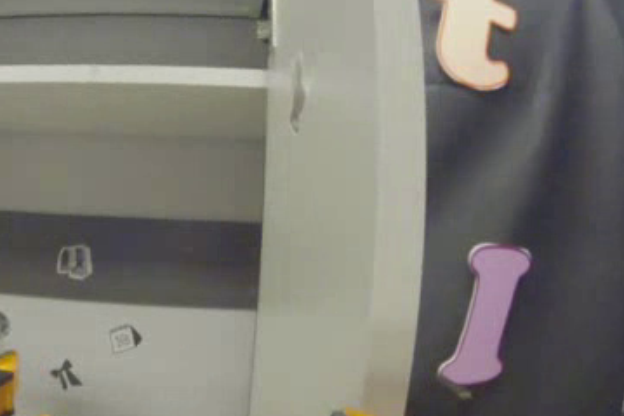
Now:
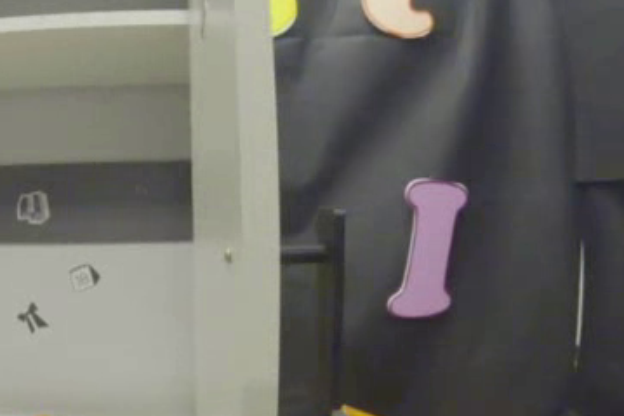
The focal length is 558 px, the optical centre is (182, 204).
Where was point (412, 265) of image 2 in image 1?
[468, 332]
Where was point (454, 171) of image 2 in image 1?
[520, 235]
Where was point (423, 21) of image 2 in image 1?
[498, 72]
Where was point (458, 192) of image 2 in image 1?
[521, 258]
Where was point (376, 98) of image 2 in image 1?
[445, 153]
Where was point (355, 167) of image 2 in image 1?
hidden
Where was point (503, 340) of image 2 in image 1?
[550, 410]
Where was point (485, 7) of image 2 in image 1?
[562, 59]
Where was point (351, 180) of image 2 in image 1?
hidden
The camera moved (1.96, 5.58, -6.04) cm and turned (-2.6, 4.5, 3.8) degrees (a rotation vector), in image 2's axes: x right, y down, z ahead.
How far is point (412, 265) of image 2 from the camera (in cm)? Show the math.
In image 1: (468, 332)
Lens distortion: too large to triangulate
Estimated depth: about 103.1 cm
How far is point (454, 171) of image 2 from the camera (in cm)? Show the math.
In image 1: (520, 235)
Lens distortion: too large to triangulate
Estimated depth: about 102.7 cm
